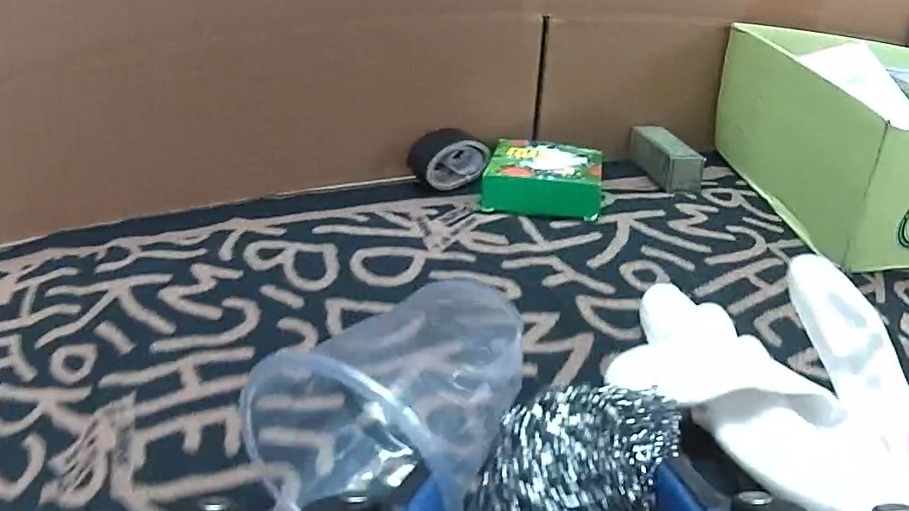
- Would it be wrong to say the part of the patterned cloth near (48,394) is in the left half of the picture?
Options: no | yes
- no
- Which way should a virtual pan shift the view, left or right, so that the patterned cloth near (48,394) drifts toward the centre?
Options: left | right
- left
